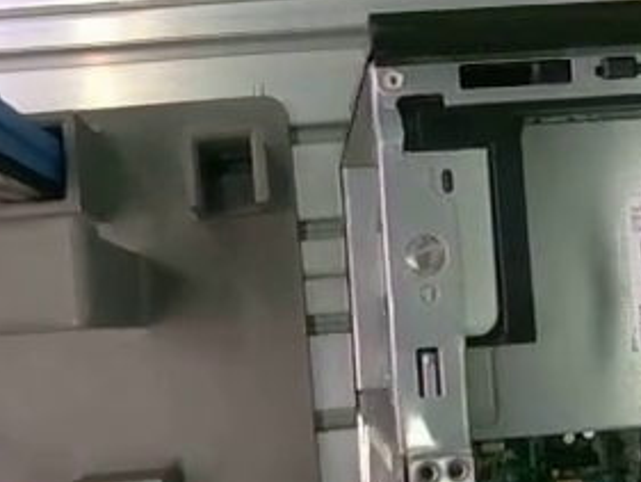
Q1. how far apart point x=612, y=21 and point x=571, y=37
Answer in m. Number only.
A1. 0.010

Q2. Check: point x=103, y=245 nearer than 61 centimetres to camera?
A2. Yes

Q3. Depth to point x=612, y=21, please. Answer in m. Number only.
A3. 0.213

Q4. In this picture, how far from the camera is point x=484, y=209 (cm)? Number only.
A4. 21.0

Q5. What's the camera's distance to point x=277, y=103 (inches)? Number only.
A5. 14.9

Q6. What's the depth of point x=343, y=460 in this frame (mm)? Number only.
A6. 371

